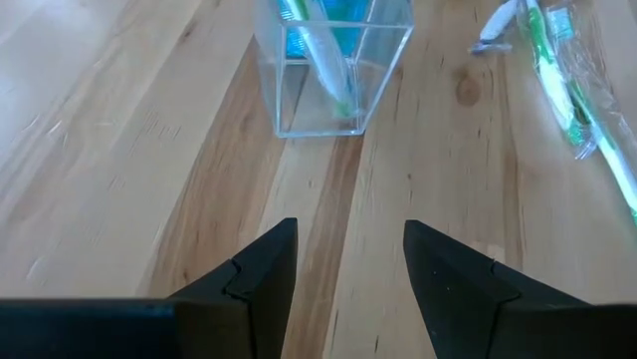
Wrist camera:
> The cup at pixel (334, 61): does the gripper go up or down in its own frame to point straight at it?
Up.
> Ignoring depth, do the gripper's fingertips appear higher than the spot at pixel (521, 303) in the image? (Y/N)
Y.
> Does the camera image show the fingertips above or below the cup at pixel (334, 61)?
Below.
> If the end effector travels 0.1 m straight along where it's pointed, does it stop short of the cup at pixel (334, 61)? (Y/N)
N.
